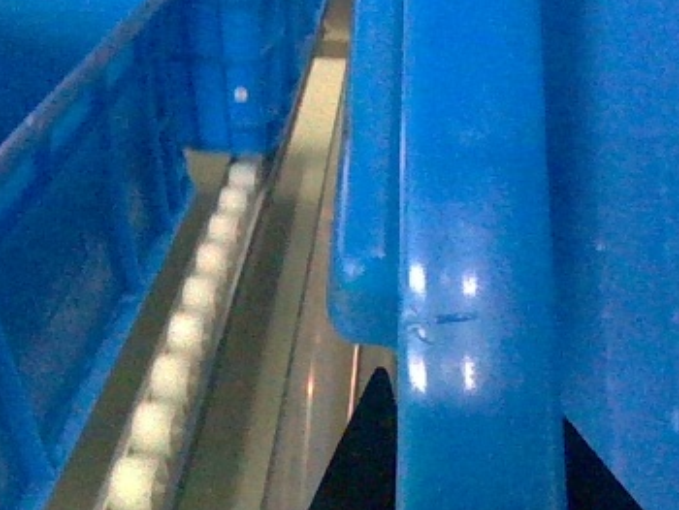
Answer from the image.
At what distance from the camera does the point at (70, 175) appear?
Roughly 15.1 in
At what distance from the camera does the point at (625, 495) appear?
Roughly 2.8 in
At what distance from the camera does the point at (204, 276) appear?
Roughly 21.8 in
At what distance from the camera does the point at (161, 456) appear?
Roughly 17.0 in
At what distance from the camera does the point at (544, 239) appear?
Roughly 3.0 in
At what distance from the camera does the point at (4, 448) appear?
Roughly 13.6 in
